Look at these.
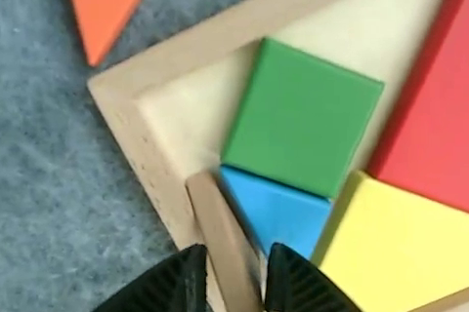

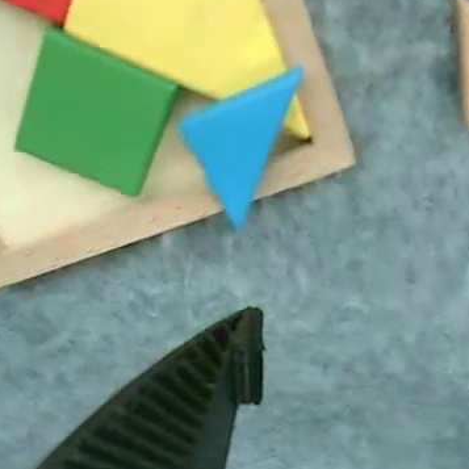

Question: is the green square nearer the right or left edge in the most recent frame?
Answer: left

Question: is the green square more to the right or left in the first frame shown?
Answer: right

